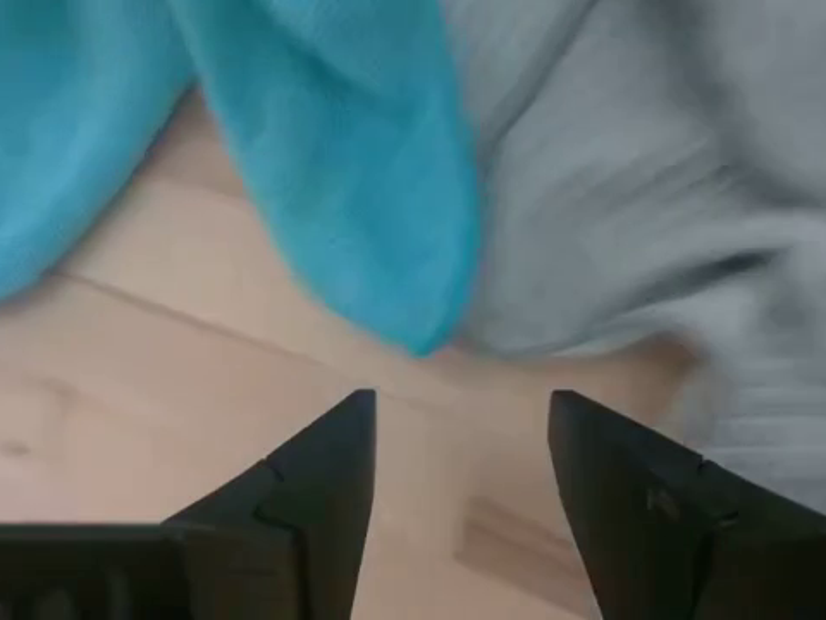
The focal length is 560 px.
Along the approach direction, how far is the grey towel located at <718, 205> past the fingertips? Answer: 5.3cm
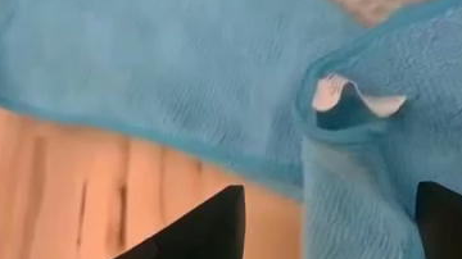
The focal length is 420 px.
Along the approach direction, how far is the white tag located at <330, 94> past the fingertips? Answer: 3.1cm
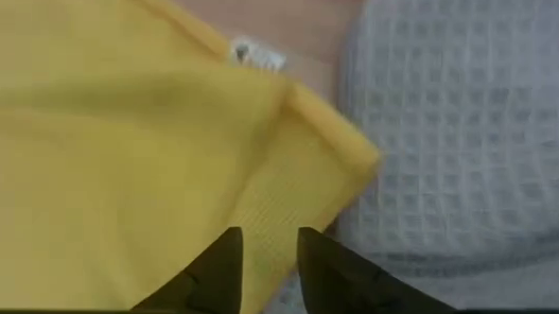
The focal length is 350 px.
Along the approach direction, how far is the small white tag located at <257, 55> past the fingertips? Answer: 4.8cm
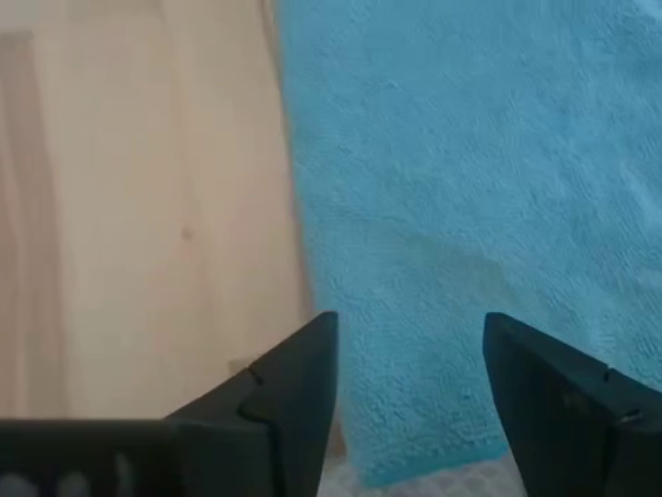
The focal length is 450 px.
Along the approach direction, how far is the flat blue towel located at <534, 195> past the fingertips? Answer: 6.9cm
